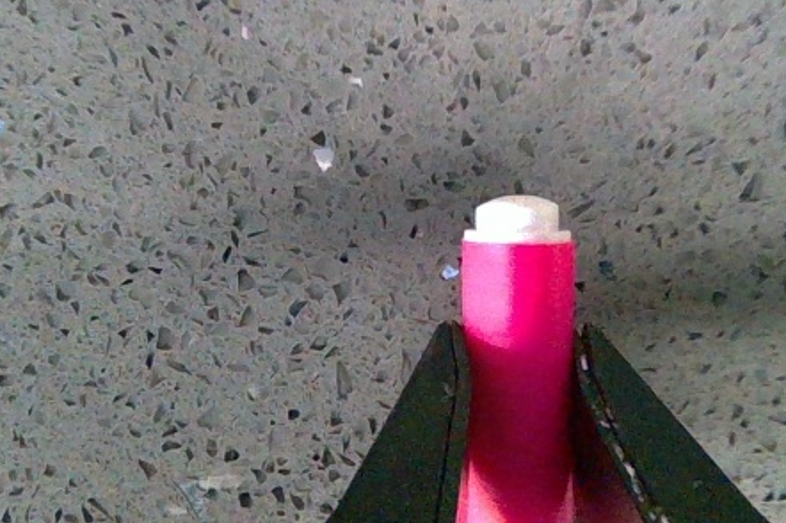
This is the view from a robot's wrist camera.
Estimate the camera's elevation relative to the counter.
0.107 m
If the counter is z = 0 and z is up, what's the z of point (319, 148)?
0.000 m
